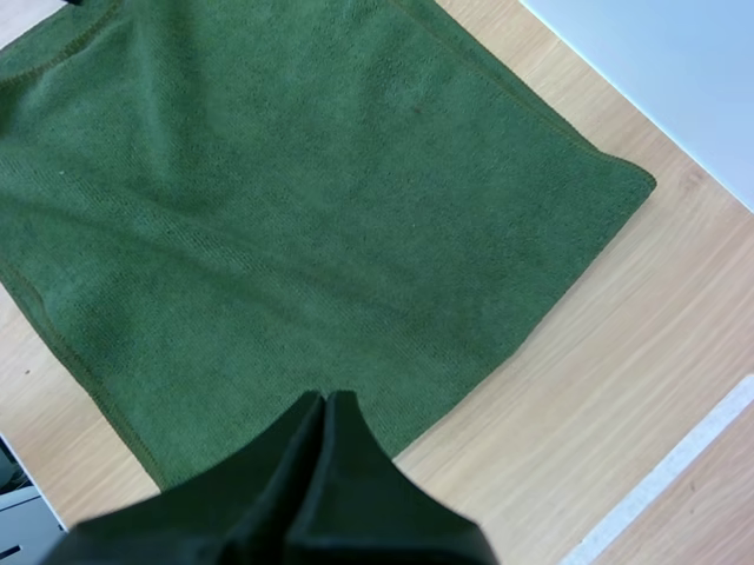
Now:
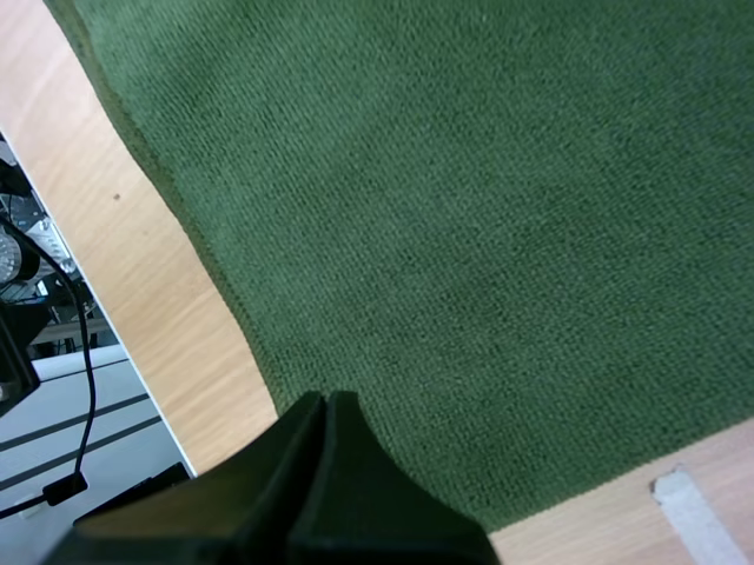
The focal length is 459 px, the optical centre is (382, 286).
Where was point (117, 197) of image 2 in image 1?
[27, 372]
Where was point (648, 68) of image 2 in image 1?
[315, 292]
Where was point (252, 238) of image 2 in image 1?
[124, 388]
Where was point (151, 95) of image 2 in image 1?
[56, 310]
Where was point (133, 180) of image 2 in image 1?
[41, 360]
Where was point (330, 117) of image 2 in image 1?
[169, 318]
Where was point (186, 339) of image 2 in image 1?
[78, 458]
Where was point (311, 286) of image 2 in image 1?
[161, 412]
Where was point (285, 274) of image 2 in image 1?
[145, 407]
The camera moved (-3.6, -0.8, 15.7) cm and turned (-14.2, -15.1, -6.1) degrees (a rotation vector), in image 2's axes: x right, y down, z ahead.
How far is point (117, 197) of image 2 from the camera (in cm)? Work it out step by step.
Same point in image 1: (27, 372)
Lens distortion: small
Without the rotation = (27, 372) rotated by (14.2, 15.1, 6.1) degrees = (192, 226)
Parallax in x = 192 - 117 = 75 px
Pixels from centre = 192 - 382 = -190 px
Depth = (focal length · move right - pixels from centre · move ahead) / parallax = (459 · (-3.6) - (-190) · 15.7) / 75 = (-1652.4 - (-2983)) / 75 = 1330.6 / 75 = 17.7 cm
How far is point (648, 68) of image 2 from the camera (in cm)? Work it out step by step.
Same point in image 1: (315, 292)
Lens distortion: small
Without the rotation = (315, 292) rotated by (14.2, 15.1, 6.1) degrees = (443, 175)
Parallax in x = 443 - 648 = -205 px
Pixels from centre = 443 - 382 = 61 px
Depth = (focal length · move right - pixels from centre · move ahead) / parallax = (459 · (-3.6) - 61 · 15.7) / (-205) = (-1652.4 - 957.7) / (-205) = -2610.1 / (-205) = 12.7 cm
